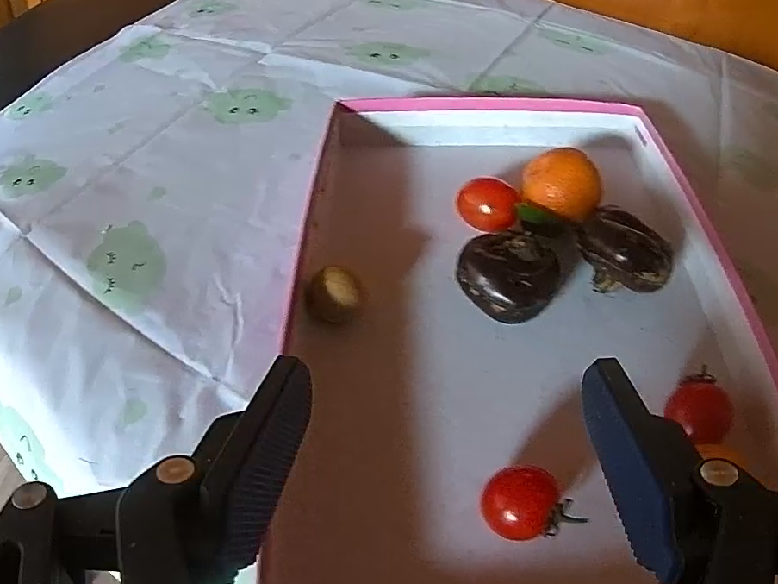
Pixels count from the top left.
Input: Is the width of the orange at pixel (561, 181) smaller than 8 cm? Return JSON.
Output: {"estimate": true}
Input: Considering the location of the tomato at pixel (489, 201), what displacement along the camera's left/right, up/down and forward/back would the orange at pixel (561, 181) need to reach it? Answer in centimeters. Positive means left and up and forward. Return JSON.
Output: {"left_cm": 3.3, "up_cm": -0.9, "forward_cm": 0.6}
